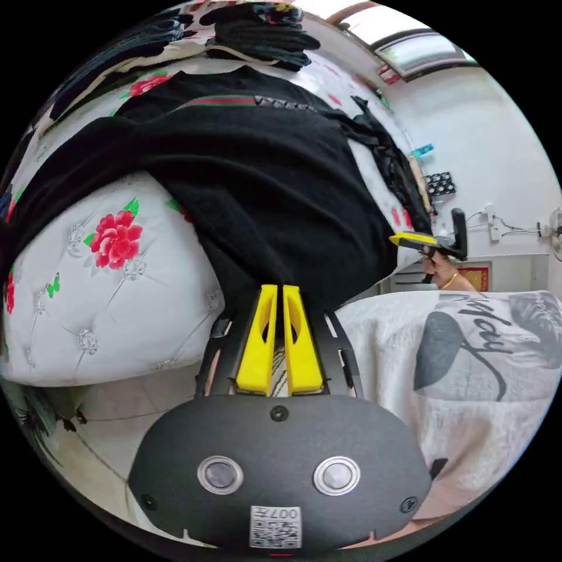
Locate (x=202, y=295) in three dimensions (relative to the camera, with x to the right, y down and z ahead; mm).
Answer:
(-99, 12, 188)

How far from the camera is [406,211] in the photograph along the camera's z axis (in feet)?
1.838

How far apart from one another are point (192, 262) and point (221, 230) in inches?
2.10

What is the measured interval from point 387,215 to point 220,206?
0.512 meters

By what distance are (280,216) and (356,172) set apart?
254mm

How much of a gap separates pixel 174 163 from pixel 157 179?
33 millimetres

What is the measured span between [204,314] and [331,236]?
23.5cm

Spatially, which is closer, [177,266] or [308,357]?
[308,357]

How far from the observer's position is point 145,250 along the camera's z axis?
6.08 inches

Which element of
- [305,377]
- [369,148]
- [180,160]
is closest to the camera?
[305,377]

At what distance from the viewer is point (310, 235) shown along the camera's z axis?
0.257m

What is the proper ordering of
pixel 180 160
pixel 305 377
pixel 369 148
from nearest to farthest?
1. pixel 305 377
2. pixel 180 160
3. pixel 369 148

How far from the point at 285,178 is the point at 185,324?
0.253 meters

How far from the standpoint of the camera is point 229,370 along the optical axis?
0.065 meters

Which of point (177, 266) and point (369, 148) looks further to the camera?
point (369, 148)

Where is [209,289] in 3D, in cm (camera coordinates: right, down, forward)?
(-9.1, 0.4, 19.2)

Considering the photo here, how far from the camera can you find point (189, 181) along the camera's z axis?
0.555 feet

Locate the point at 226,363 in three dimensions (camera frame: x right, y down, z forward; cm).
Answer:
(-2.5, 3.5, 6.7)

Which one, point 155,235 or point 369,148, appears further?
point 369,148

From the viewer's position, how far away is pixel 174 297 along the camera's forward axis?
171 mm

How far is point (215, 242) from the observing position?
0.188 m

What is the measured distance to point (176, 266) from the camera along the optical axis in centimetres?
17.4

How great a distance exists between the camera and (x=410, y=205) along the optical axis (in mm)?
550
